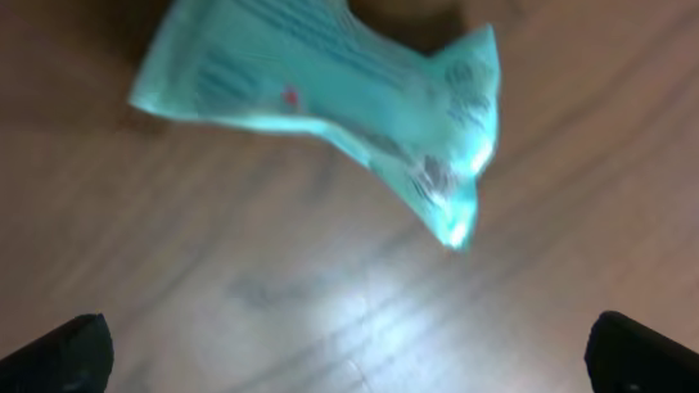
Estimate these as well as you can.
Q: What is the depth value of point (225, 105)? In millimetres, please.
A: Approx. 129 millimetres
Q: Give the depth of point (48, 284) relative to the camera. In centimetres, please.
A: Approx. 16.5 centimetres
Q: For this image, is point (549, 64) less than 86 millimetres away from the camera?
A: No
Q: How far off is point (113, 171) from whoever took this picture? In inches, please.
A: Approx. 6.3 inches
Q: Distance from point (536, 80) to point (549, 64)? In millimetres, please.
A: Approx. 9 millimetres
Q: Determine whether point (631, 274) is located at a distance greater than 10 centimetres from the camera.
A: Yes
